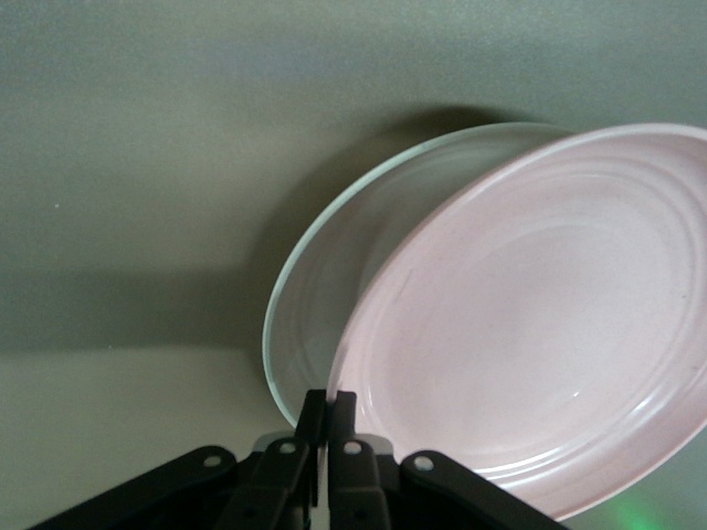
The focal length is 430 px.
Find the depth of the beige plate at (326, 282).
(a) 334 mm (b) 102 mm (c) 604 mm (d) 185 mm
d
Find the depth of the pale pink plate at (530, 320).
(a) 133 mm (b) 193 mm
b
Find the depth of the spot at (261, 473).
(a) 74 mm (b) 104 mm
b
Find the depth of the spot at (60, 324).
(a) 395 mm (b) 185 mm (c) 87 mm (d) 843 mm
b
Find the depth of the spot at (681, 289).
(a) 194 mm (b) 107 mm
a
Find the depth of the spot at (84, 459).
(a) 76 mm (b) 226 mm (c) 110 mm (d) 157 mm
b
